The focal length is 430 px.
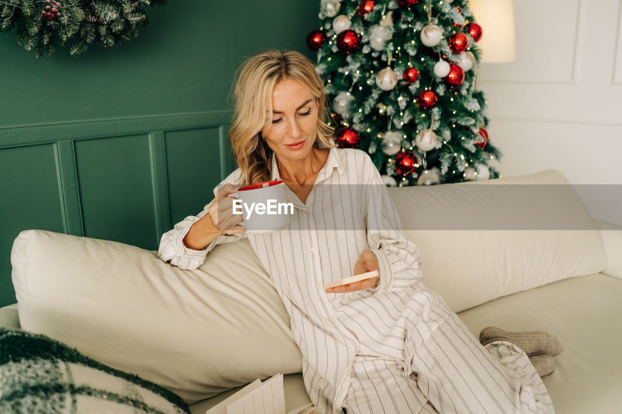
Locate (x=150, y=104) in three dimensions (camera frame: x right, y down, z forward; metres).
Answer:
(-0.78, -0.50, 2.08)

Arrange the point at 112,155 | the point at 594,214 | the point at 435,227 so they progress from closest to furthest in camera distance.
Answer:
the point at 435,227, the point at 112,155, the point at 594,214

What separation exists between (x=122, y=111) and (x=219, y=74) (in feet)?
1.91

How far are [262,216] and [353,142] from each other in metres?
1.39

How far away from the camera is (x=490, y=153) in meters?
2.55

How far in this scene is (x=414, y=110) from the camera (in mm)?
2232

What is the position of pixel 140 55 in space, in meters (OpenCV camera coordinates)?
(-0.80, -0.71, 2.00)

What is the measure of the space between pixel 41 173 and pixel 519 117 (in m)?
3.12

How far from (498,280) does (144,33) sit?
190 cm

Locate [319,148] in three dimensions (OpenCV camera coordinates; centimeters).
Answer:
(3, -20, 148)

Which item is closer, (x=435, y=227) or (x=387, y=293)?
(x=387, y=293)

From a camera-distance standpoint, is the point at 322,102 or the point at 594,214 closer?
the point at 322,102

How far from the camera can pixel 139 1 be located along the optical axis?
5.41 feet

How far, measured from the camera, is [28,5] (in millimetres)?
1387

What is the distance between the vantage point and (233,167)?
247 cm

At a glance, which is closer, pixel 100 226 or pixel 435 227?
pixel 435 227

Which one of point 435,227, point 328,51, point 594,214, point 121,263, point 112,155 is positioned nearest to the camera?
point 121,263

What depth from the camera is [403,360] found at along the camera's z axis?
1.20 meters

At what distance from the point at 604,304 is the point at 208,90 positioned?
2063mm

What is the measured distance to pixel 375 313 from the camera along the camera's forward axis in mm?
1210

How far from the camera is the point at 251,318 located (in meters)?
1.20

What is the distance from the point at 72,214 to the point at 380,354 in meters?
1.47

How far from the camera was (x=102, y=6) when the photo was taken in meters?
1.52
